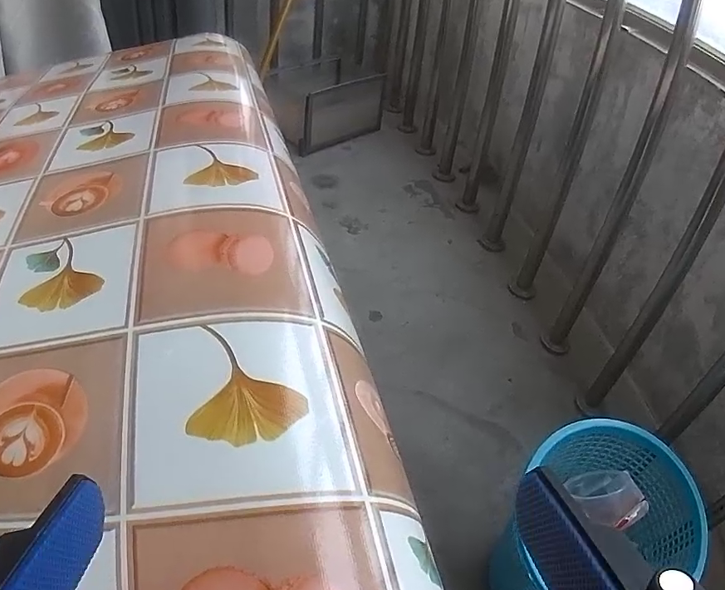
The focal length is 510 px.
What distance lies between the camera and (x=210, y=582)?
0.497ft

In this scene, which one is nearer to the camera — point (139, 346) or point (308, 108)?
point (139, 346)

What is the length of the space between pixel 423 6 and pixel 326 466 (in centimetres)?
143.2

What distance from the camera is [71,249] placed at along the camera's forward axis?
0.930 feet

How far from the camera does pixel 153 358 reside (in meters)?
0.22

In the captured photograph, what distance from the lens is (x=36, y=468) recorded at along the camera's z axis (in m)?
0.17

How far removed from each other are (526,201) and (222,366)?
993 millimetres

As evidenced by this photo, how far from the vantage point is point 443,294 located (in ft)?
3.33

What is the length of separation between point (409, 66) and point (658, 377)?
1.16 m

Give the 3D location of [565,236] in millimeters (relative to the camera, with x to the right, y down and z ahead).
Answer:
(453, -134, 1070)

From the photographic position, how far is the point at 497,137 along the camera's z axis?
1.13 m

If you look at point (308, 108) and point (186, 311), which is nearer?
point (186, 311)

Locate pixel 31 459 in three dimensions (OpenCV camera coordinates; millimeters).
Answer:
(-141, 69, 178)

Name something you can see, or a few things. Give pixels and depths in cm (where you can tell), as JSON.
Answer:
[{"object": "railing", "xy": [670, 76], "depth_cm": 57.1}, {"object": "blue mesh bin", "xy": [657, 454]}]

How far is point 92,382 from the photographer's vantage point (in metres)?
0.21

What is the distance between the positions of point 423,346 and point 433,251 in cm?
28.2

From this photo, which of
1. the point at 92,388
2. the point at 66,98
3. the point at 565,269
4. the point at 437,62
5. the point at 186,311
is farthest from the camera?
the point at 437,62

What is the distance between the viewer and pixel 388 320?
947mm
